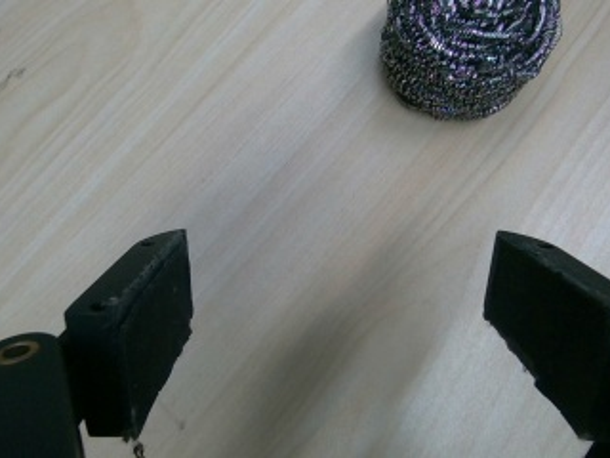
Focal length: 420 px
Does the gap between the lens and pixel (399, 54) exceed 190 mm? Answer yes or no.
No
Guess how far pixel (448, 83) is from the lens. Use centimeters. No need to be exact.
About 14 cm
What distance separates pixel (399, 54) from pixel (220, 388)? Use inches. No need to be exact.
About 5 in
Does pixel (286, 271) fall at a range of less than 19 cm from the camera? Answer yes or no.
Yes
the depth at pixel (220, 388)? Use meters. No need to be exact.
About 0.15 m
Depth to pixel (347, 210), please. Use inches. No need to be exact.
About 6 in
